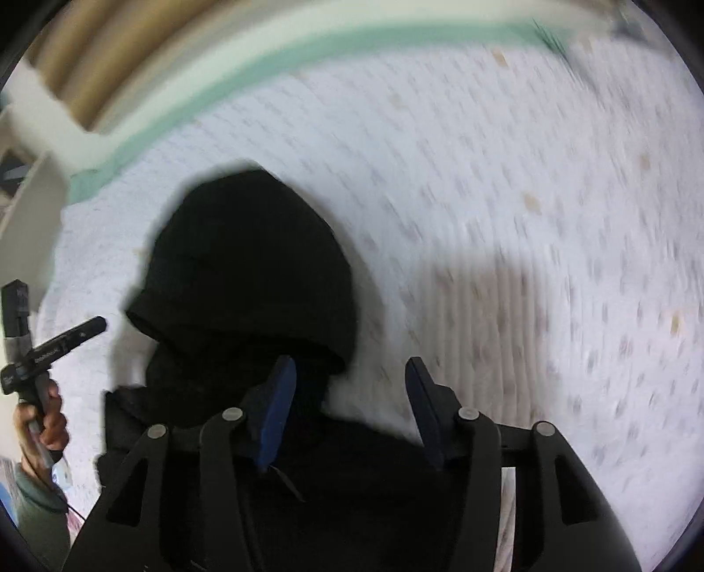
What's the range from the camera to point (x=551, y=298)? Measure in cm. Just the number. 18.9
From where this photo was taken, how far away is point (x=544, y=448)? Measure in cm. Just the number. 5.6
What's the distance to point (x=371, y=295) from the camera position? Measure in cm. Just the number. 23.5
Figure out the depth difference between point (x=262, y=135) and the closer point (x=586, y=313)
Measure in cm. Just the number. 18.3
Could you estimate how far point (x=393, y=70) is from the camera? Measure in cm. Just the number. 31.9
